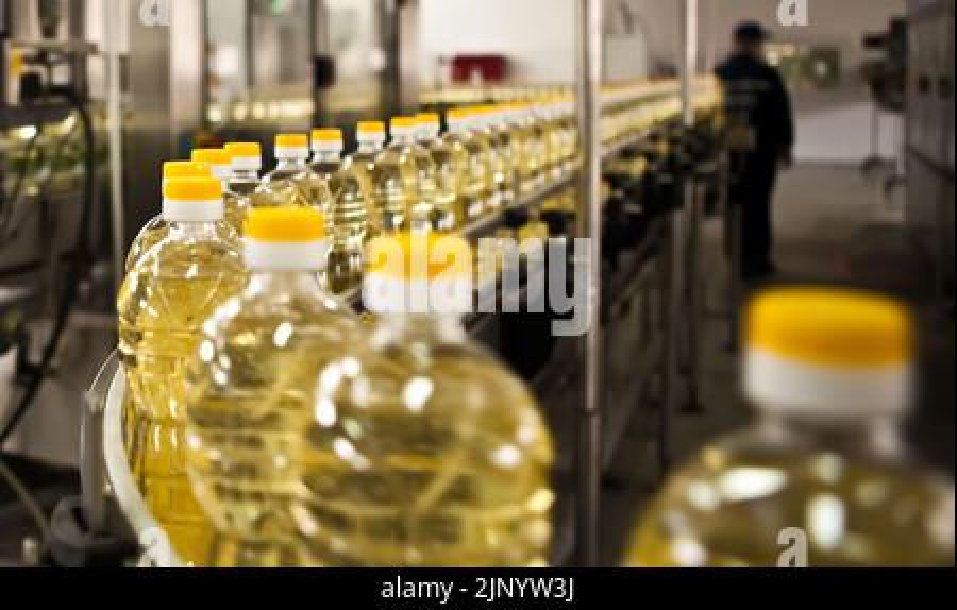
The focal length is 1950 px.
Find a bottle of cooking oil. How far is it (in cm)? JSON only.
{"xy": [173, 345], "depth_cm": 135.9}
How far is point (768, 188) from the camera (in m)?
1.600
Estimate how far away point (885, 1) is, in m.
1.445
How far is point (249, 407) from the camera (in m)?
1.090
